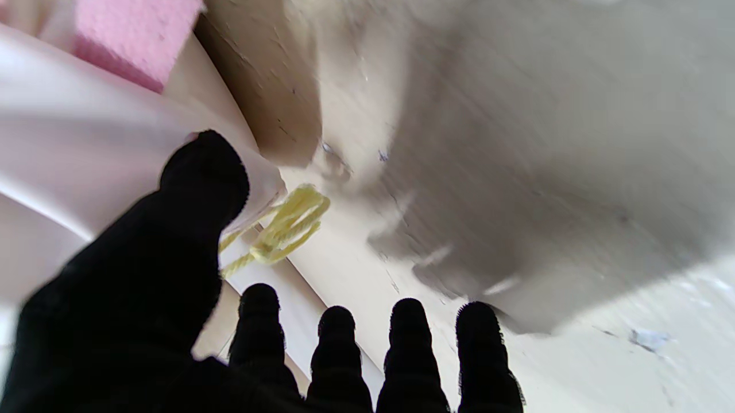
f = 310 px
Q1. Q: distance between pixel (398, 274) and pixel (661, 397)?
(A) 3 centimetres (B) 13 centimetres (C) 6 centimetres (D) 27 centimetres
A1. (B) 13 centimetres

Q2. what's the real distance pixel (58, 123) to pixel (456, 195)
(A) 15 centimetres (B) 24 centimetres
A2. (A) 15 centimetres

Q3. Estimate the camera's range to pixel (626, 197).
(A) 22 centimetres (B) 7 centimetres (C) 13 centimetres (D) 39 centimetres
A3. (B) 7 centimetres

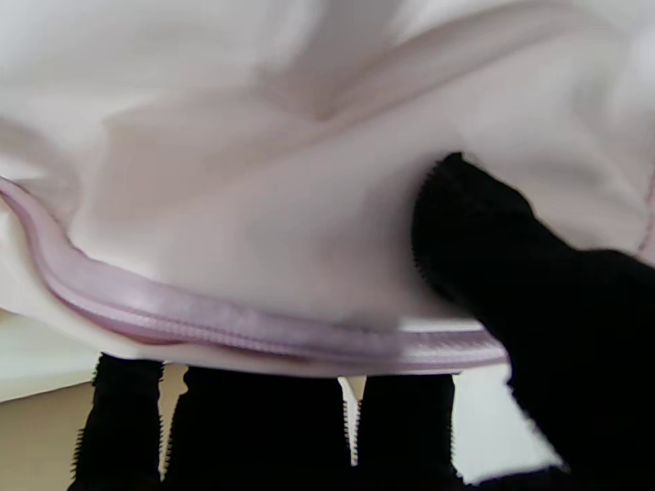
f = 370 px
Q4. Q: distance between pixel (37, 344) and pixel (6, 415)?
(A) 5 centimetres (B) 3 centimetres
A4. (A) 5 centimetres

Q5. what's the real distance pixel (78, 368) to pixel (8, 371)
(A) 8 centimetres (B) 4 centimetres (C) 2 centimetres (D) 15 centimetres
A5. (B) 4 centimetres

Q6. Estimate the camera's range to pixel (8, 371).
(A) 90 centimetres (B) 12 centimetres (C) 23 centimetres (D) 45 centimetres
A6. (C) 23 centimetres

